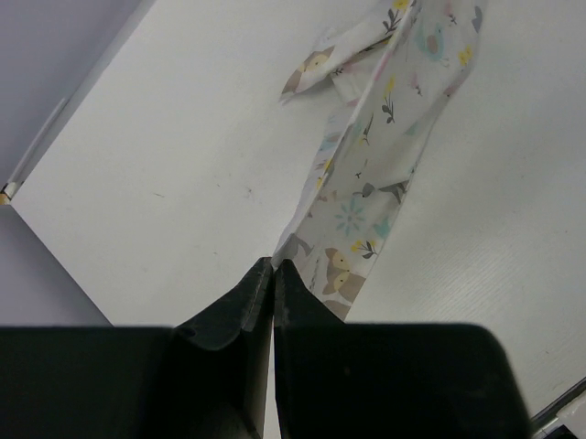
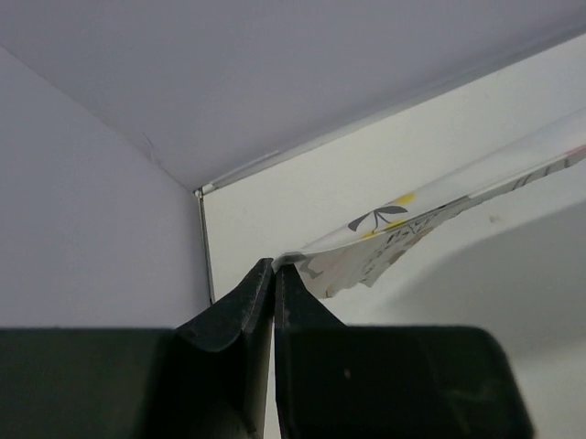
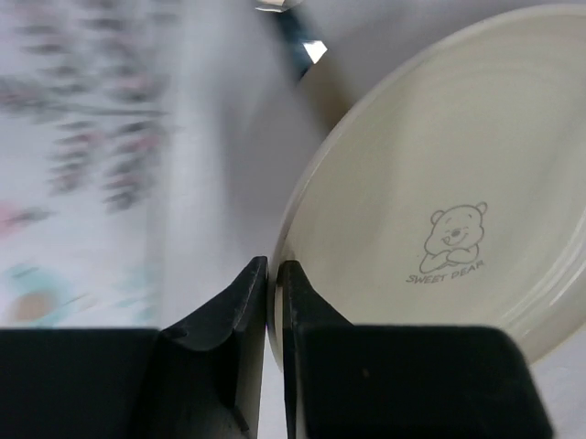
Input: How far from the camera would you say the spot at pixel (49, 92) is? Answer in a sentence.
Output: The picture puts the spot at pixel (49, 92) at a depth of 0.127 metres.
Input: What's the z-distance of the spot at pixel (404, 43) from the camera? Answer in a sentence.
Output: The estimated depth of the spot at pixel (404, 43) from the camera is 0.135 metres.
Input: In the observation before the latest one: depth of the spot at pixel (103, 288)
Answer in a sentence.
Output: Measured from the camera, the spot at pixel (103, 288) is 0.463 metres away.
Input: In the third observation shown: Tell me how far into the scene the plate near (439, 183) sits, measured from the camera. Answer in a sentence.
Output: The plate near (439, 183) appears at a camera distance of 0.152 metres.
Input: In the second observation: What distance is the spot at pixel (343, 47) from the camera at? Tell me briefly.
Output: The spot at pixel (343, 47) sits 0.545 metres from the camera.
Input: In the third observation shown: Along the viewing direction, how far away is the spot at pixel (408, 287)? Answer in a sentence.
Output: Judging by eye, the spot at pixel (408, 287) is 0.177 metres from the camera.
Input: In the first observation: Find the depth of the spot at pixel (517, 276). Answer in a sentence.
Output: The camera is separated from the spot at pixel (517, 276) by 0.388 metres.
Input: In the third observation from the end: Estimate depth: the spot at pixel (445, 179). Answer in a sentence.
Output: Seen from the camera, the spot at pixel (445, 179) lies at a depth of 0.403 metres.
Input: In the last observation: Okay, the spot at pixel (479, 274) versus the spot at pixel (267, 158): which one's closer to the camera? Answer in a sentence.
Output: In the depth comparison of the spot at pixel (479, 274) and the spot at pixel (267, 158), the closer one is the spot at pixel (267, 158).
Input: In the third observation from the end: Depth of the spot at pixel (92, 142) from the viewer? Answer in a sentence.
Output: Judging by eye, the spot at pixel (92, 142) is 0.522 metres from the camera.
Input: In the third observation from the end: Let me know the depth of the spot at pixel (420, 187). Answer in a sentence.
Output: The picture puts the spot at pixel (420, 187) at a depth of 0.410 metres.
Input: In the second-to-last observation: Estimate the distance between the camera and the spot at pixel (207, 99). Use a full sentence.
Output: The camera's distance to the spot at pixel (207, 99) comes out to 0.578 metres.
